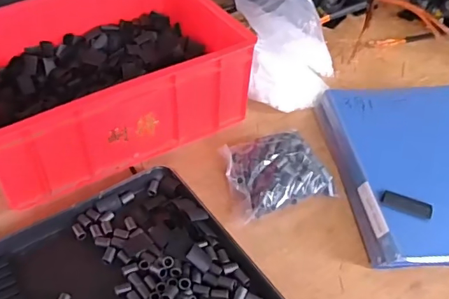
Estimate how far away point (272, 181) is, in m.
0.63
